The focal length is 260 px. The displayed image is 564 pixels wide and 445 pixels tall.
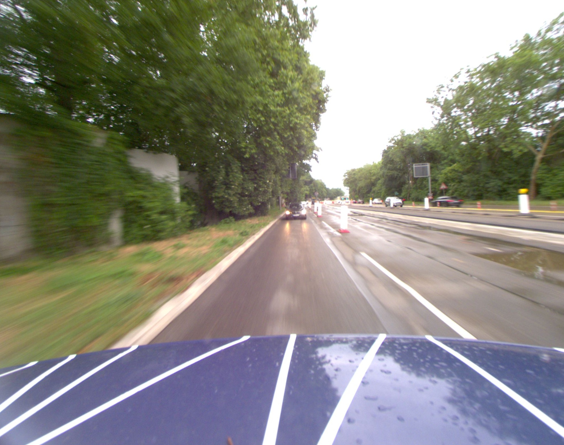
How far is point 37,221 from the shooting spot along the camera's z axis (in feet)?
24.9

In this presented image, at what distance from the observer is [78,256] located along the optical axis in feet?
27.3

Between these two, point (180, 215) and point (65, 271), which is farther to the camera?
point (180, 215)

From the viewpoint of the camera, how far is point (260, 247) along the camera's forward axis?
10.0m

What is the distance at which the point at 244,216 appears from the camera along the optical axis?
2264cm

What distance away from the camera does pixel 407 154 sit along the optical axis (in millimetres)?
54854

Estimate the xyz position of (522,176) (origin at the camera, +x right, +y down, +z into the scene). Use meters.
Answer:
(27.91, -5.38, 29.03)

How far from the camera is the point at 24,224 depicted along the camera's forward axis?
24.5ft

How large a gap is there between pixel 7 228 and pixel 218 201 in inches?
455

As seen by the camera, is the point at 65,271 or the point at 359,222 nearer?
the point at 65,271

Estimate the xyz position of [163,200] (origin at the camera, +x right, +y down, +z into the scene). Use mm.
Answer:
(-4684, -917, 10698)

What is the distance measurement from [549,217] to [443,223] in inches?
232

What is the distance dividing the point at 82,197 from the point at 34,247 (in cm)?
171

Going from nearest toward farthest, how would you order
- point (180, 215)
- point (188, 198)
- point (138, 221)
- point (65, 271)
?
point (65, 271), point (138, 221), point (180, 215), point (188, 198)

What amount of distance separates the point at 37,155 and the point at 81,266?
3325 mm

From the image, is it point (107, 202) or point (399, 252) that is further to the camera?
point (107, 202)

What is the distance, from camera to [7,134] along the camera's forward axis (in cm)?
711

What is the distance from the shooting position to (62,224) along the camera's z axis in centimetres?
792

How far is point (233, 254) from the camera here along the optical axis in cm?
808

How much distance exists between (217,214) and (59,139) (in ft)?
47.3

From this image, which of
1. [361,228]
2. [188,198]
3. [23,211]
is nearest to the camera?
[23,211]

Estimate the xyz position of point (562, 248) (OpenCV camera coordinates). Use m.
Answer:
(8.51, 0.78, 7.68)

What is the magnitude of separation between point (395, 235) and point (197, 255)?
869 centimetres
